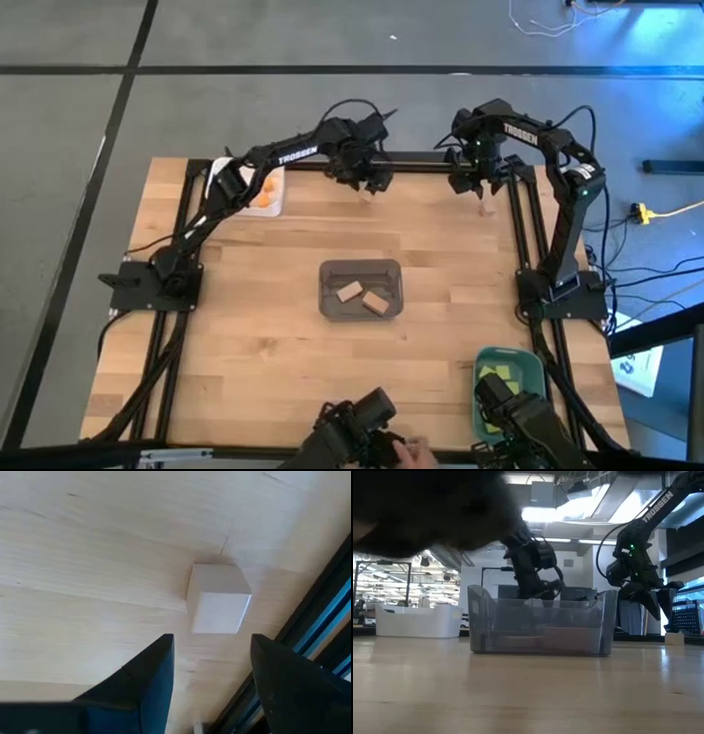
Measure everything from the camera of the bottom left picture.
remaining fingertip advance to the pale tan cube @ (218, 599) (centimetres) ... 3.5
